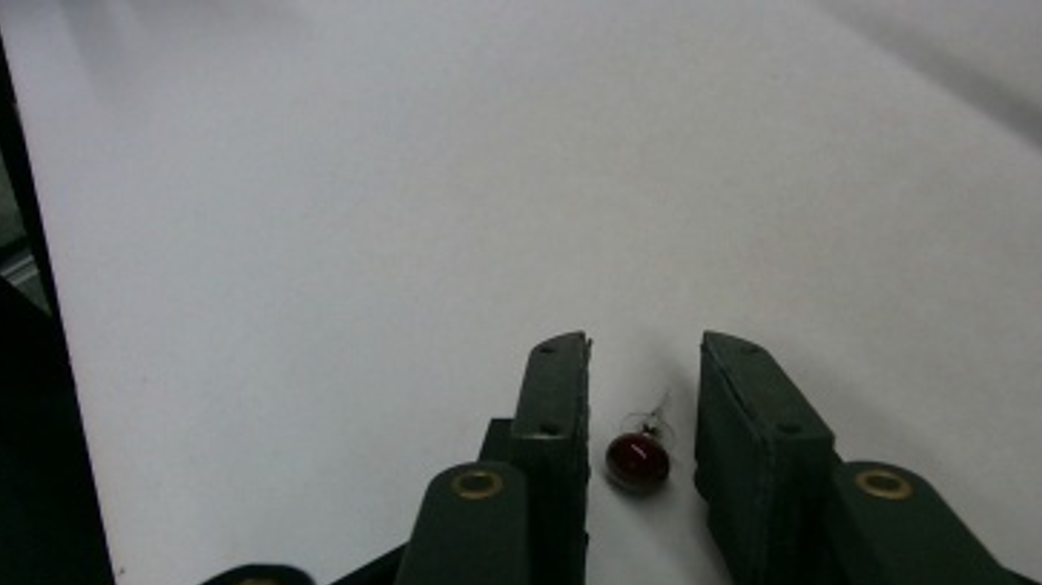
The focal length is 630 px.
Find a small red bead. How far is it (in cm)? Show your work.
Pixel: (638, 463)
Edges: (607, 461), (667, 461)
Apparent span = 667 - 607 = 60 px
Real span ≈ 1.0 cm
Distance from the camera = focal length * real span / apparent span = 630 * 1.0 / 60 = 10.5 cm
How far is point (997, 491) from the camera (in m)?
0.103
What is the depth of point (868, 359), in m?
0.117
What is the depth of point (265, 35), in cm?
20.0
